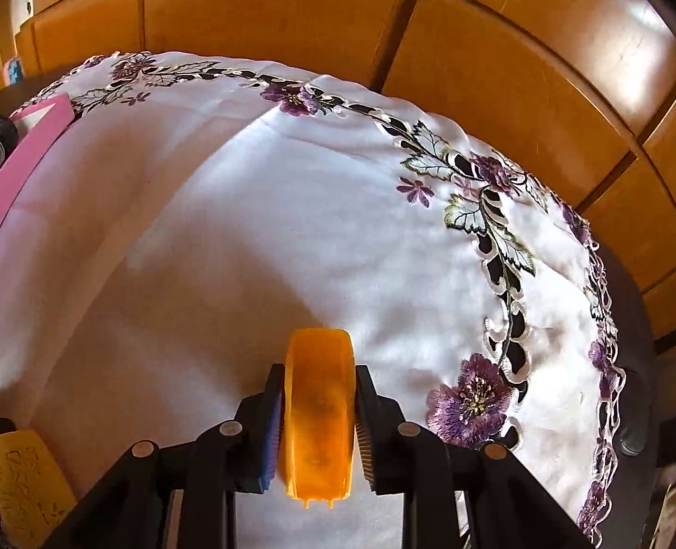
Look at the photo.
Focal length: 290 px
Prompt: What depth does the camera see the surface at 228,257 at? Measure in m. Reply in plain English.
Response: From where the picture was taken, the surface at 228,257 is about 0.14 m away.

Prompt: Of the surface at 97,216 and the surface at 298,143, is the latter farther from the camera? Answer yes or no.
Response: Yes.

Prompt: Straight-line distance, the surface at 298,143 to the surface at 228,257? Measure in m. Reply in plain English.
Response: distance from the surface at 298,143 to the surface at 228,257 is roughly 0.11 m

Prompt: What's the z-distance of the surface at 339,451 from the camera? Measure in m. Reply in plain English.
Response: The depth of the surface at 339,451 is 0.09 m.

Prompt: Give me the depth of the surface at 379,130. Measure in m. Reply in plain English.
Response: Along the camera's viewing axis, the surface at 379,130 is 0.23 m out.

